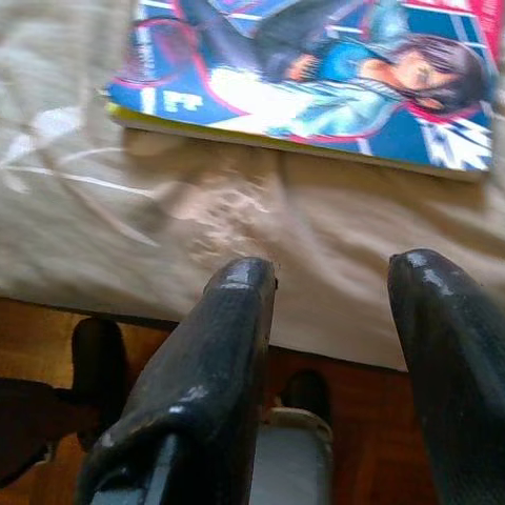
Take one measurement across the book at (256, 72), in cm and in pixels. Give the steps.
Real span ≈ 20.3 cm
Edge pixels: (124, 62), (493, 90)
Span in the image = √((493 - 124)² + (90 - 62)²) = 370 px
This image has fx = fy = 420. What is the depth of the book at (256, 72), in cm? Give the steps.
Distance from the camera = focal length × real span / span in the image = 420 × 20.3 / 370 = 23.0 cm
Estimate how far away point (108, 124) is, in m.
0.235
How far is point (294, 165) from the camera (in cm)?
23.3
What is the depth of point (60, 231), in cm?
23.9
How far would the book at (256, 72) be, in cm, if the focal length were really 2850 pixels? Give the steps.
Distance from the camera = focal length × real span / span in the image = 2850 × 20.3 / 370 = 156.4 cm
